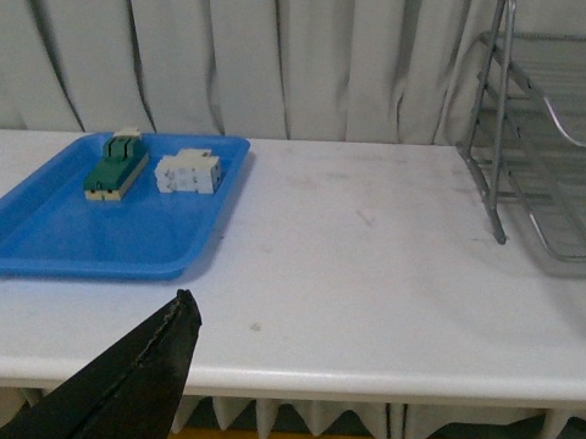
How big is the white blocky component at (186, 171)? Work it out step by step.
Actual span ≈ 8.5 cm
Edge pixels: (155, 171), (220, 171)
Apparent span = 220 − 155 = 65 px
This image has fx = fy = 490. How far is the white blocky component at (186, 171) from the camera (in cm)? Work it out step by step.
Depth = focal length × actual span / apparent span = 490 × 8.5 / 65 = 64.1 cm
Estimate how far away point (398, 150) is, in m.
0.79
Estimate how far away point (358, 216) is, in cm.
61.6
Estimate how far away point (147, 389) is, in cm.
8.0
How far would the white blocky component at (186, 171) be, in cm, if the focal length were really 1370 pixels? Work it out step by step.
Depth = focal length × actual span / apparent span = 1370 × 8.5 / 65 = 179.2 cm
